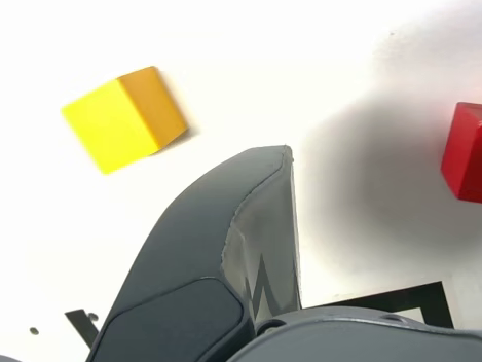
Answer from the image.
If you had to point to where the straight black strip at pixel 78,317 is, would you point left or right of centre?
Left
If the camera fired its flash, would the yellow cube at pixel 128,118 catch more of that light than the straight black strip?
Yes
